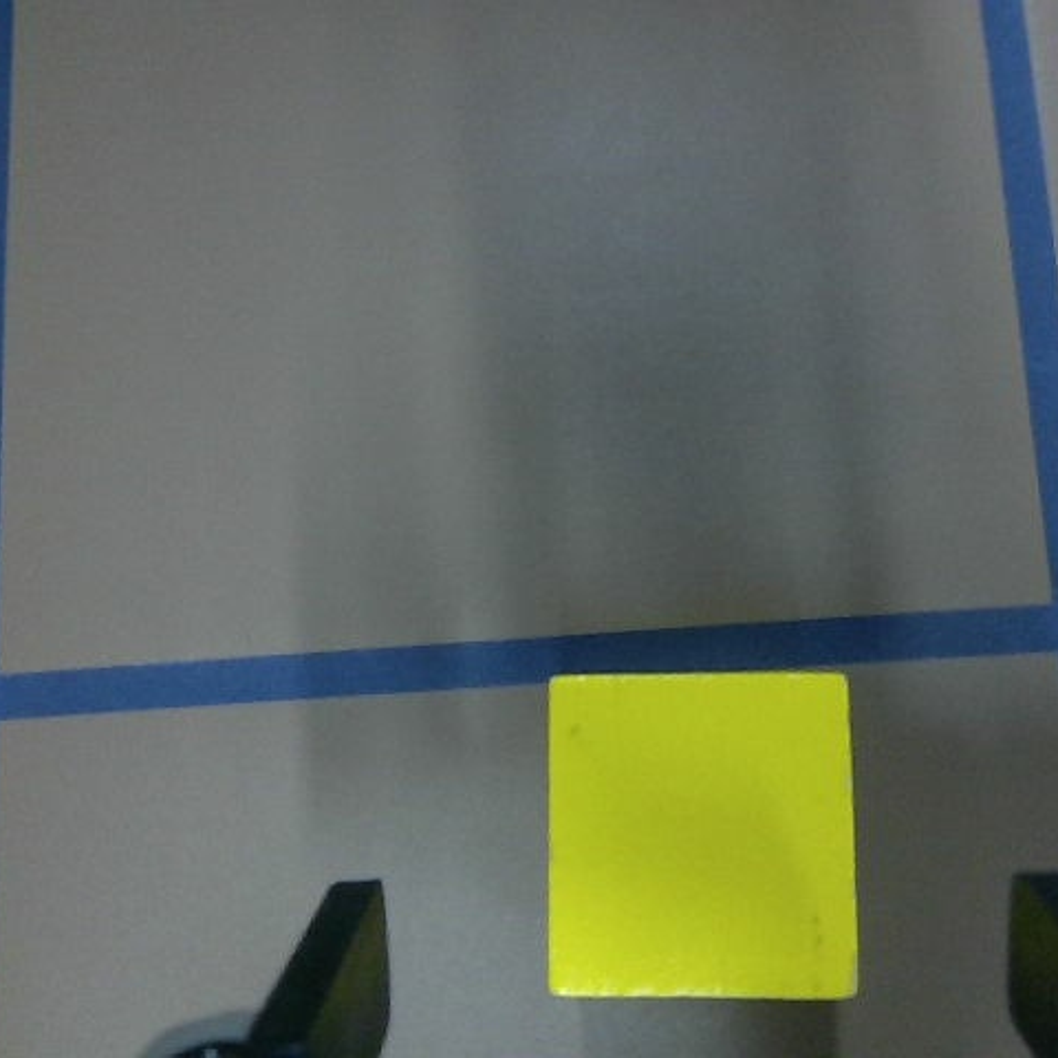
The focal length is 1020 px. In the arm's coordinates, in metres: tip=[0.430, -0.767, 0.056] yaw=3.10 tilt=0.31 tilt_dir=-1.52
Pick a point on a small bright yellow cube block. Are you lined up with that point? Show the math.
Small bright yellow cube block: at (699, 834)
Spot straight below the gripper: (690, 894)
Gap right in the picture: about 0.002 m
Gap up in the picture: about 0.009 m
Picture right, in the arm's axes = (cos(yaw), sin(yaw)) = (cos(3.10), sin(3.10)) = (-0.999, 0.042)
Picture up, in the arm's axes = (-sin(yaw), cos(yaw)) = (-0.042, -0.999)
Move = gap right * picture right + gap up * picture up = 0.002 * (-0.999, 0.042) + 0.009 * (-0.042, -0.999) = (-0.002, -0.009) m
Goal = tip + move = (0.430, -0.767) + (-0.002, -0.009) = (0.428, -0.776) m
Length of the move = sqrt((-0.002)^2 + (-0.009)^2) = 0.009 m
Lined up (within 0.02 m)? 0.009 < 0.02, so yes
